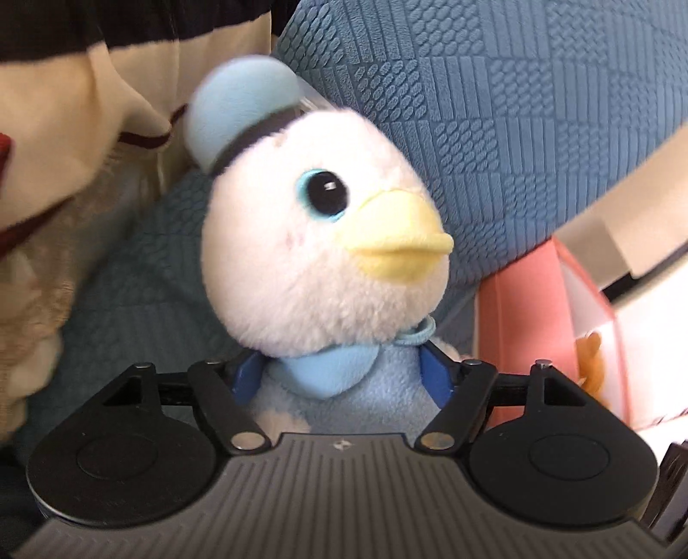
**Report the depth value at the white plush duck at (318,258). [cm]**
10.4 cm.

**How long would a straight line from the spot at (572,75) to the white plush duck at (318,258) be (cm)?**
31.3 cm.

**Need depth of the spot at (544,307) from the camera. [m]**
0.329 m.

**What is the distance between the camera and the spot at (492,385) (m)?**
0.084 m.

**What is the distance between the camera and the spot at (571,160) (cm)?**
27.3 cm.

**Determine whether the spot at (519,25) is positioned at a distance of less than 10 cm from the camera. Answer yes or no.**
No.

